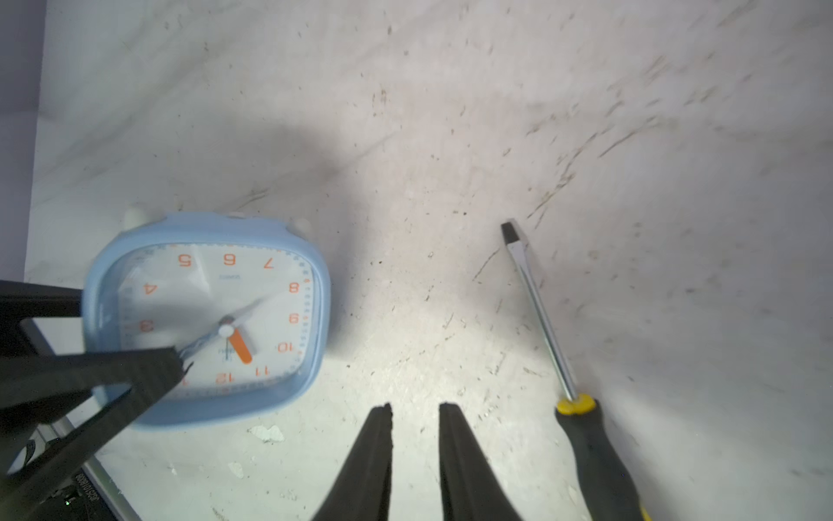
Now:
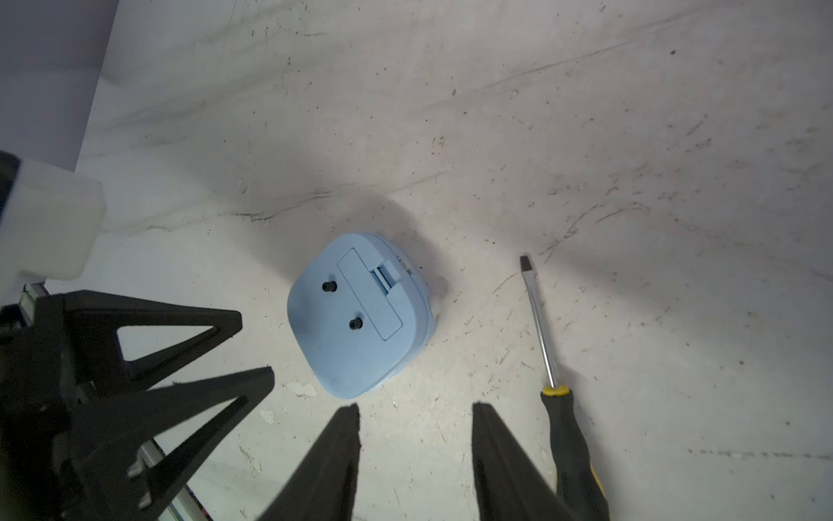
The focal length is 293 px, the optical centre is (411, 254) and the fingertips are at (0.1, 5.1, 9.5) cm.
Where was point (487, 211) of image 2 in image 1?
[452, 173]
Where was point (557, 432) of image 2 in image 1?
[586, 464]
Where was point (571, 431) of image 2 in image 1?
[605, 463]
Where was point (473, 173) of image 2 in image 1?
[426, 128]
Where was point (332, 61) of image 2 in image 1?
[249, 34]
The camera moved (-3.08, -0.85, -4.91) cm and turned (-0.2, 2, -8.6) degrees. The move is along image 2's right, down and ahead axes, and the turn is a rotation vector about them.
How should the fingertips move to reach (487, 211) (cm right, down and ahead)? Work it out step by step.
In image 1: (452, 173)
Lens distortion: small
Without the rotation = (452, 173) rotated by (0.2, -2, 8.6) degrees = (453, 179)
Shift in x = 453 − 487 = -34 px
Pixels from centre = 453 − 411 = 42 px
Depth = (focal length × move right − pixels from centre × move ahead) ÷ shift = (293 × (-3.08) − 42 × (-4.91)) ÷ (-34) = (-902.44 − (-206.22)) ÷ (-34) = -696.22 ÷ (-34) = 20.5 cm
Right of the camera ≈ 5.4 cm
Down from the camera ≈ -2.8 cm
Offset = (right, down, depth) − fingertips = (5.4, -2.8, 20.5) − (0.1, 5.1, 9.5) = (5.3, -7.9, 11.0) cm
Between the fingers? no
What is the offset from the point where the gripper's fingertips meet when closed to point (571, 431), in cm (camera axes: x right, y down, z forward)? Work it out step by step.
In image 1: (605, 463)
Lens distortion: small
Without the rotation = (605, 463) rotated by (0.2, -2, 8.6) degrees = (558, 483)
Shift in y = 483 − 431 = 52 px
Pixels from centre = 483 − 254 = 229 px
Depth = (focal length × move down − pixels from centre × move ahead) ÷ shift = (293 × (-0.85) − 229 × (-4.91)) ÷ 52 = (-249.05 − (-1124.39)) ÷ 52 = 875.34 ÷ 52 = 16.8 cm
Right of the camera ≈ 9.2 cm
Down from the camera ≈ 9.5 cm
Offset = (right, down, depth) − fingertips = (9.2, 9.5, 16.8) − (0.1, 5.1, 9.5) = (9.1, 4.4, 7.3) cm
Between the fingers? no
